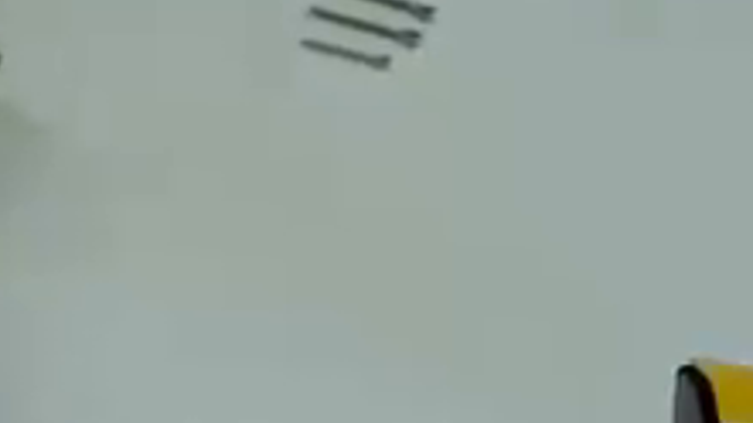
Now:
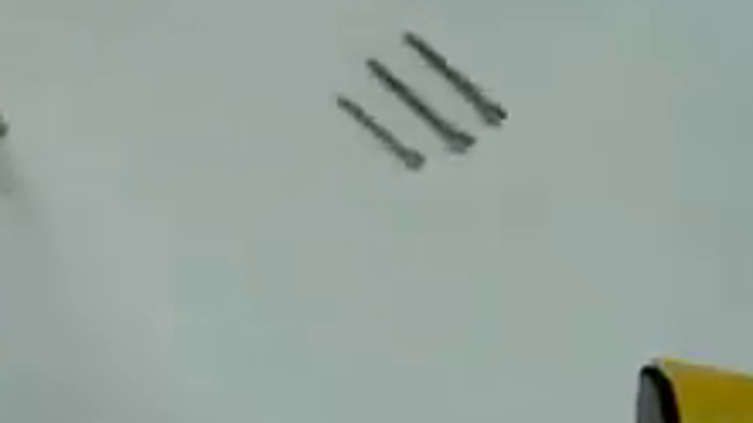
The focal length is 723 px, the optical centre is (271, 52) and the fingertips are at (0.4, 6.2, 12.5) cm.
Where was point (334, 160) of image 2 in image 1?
[312, 84]
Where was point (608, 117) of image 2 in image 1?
out of view
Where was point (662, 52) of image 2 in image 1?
out of view
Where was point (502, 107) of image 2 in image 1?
[429, 6]
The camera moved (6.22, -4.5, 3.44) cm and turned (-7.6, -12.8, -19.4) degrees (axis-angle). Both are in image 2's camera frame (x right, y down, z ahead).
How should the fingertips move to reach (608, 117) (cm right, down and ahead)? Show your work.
In image 1: out of view, so can't triangulate
Estimated depth: about 26.0 cm
Right of the camera: about 13.1 cm
Down from the camera: about 2.6 cm
Offset = (right, down, depth) - fingertips = (13.1, 2.6, 26.0) - (0.4, 6.2, 12.5) = (12.7, -3.6, 13.5) cm
Would closing now pinch that exact spot? no
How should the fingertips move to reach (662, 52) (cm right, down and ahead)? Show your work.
In image 1: out of view, so can't triangulate
Estimated depth: about 28.2 cm
Right of the camera: about 17.0 cm
Down from the camera: about 0.0 cm
Offset = (right, down, depth) - fingertips = (17.0, 0.0, 28.2) - (0.4, 6.2, 12.5) = (16.6, -6.2, 15.7) cm
Would closing now pinch that exact spot? no
